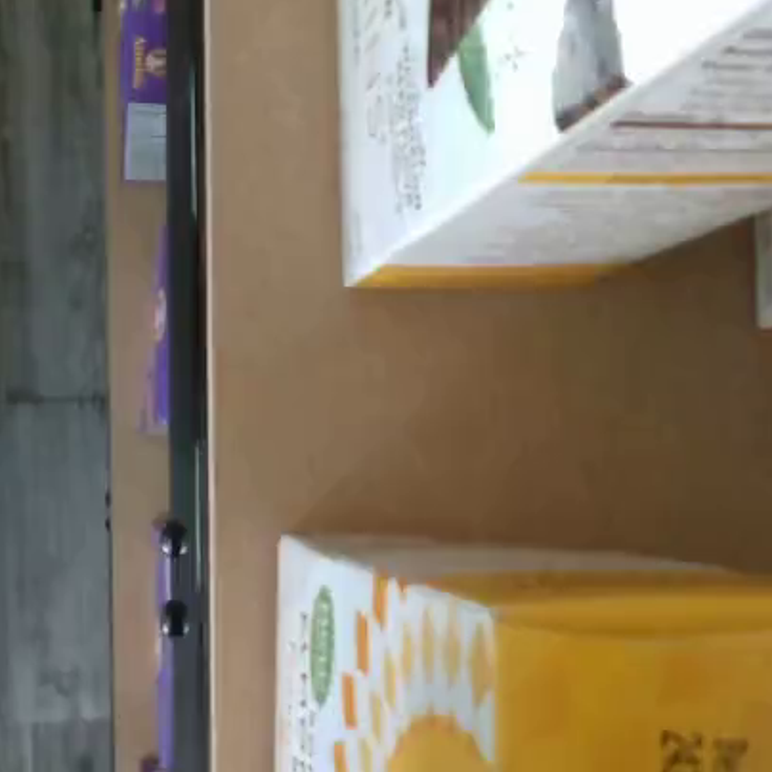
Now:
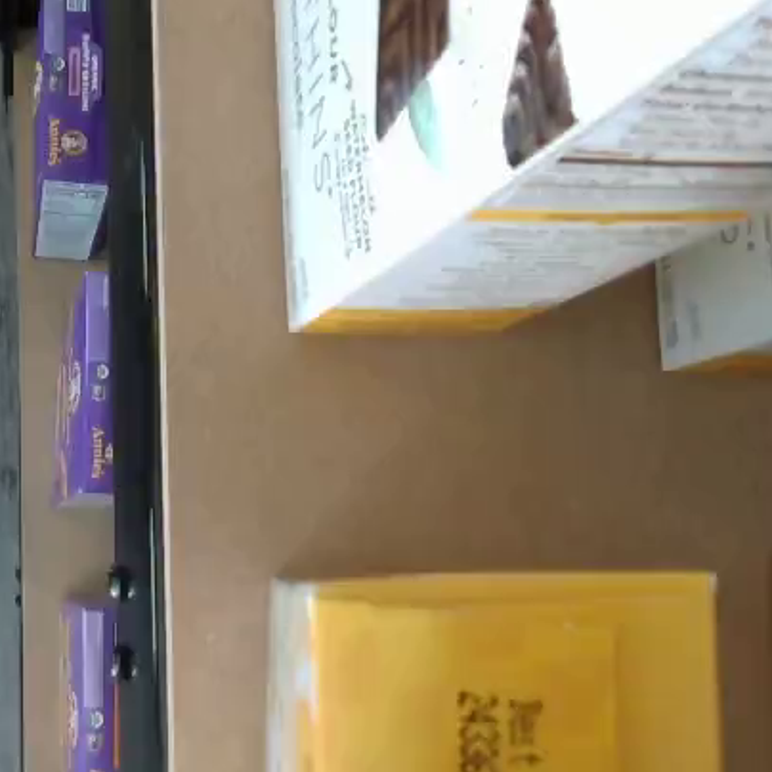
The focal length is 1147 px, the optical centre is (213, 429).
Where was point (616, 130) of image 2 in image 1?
[674, 94]
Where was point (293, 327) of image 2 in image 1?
[348, 282]
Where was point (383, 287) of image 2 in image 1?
[437, 245]
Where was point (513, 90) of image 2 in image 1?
[562, 44]
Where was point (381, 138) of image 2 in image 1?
[431, 85]
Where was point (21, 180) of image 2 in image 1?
[110, 100]
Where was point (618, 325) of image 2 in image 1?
[711, 276]
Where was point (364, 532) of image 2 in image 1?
[421, 499]
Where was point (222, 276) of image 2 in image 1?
[274, 226]
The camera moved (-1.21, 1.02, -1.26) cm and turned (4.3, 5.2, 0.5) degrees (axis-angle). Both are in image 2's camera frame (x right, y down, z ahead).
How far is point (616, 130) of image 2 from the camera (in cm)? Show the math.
Same point in image 1: (674, 94)
Lens distortion: small
Without the rotation = (674, 94) rotated by (-4.3, -5.2, -0.5) degrees = (547, 191)
Shift in x = 547 - 616 = -69 px
Pixels from centre = 547 - 213 = 334 px
Depth = (focal length * move right - pixels from centre * move ahead) / shift = (1147 * (-1.21) - 334 * (-1.26)) / (-69) = (-1387.87 - (-420.84)) / (-69) = -967.03 / (-69) = 14.0 cm
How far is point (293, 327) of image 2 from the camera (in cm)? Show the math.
Same point in image 1: (348, 282)
Lens distortion: small
Without the rotation = (348, 282) rotated by (-4.3, -5.2, -0.5) degrees = (242, 369)
Shift in x = 242 - 293 = -51 px
Pixels from centre = 242 - 213 = 29 px
Depth = (focal length * move right - pixels from centre * move ahead) / shift = (1147 * (-1.21) - 29 * (-1.26)) / (-51) = (-1387.87 - (-36.54)) / (-51) = -1351.33 / (-51) = 26.5 cm
